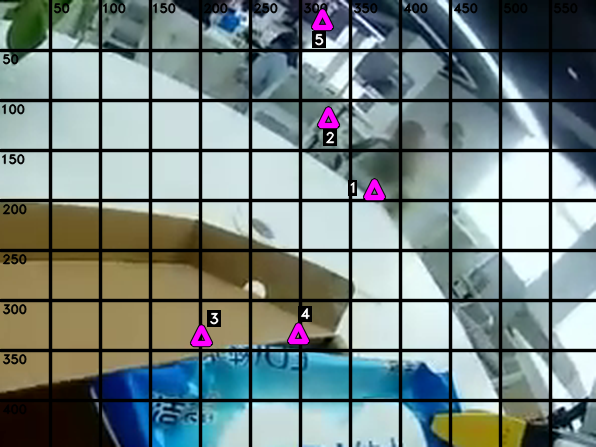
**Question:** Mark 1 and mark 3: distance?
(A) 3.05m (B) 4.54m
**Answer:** A

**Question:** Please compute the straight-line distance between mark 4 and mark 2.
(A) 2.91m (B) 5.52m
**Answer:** A

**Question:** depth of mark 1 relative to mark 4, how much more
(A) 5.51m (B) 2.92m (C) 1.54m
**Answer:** B

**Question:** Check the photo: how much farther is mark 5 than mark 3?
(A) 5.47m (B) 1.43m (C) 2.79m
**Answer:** C

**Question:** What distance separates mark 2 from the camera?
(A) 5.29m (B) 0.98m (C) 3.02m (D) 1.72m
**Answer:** C

